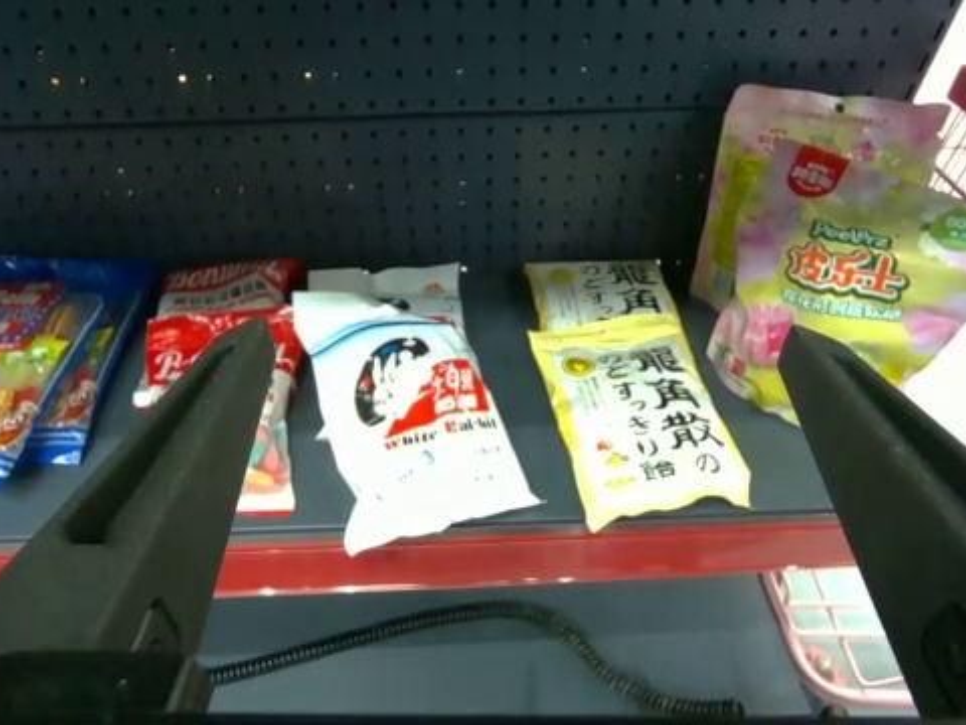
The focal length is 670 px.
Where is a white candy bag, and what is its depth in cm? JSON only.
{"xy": [413, 403], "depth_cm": 47.2}
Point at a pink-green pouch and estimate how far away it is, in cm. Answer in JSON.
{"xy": [838, 222], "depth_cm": 45.5}
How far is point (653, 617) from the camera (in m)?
0.809
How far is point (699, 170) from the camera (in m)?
0.584
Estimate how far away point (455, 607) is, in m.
0.816
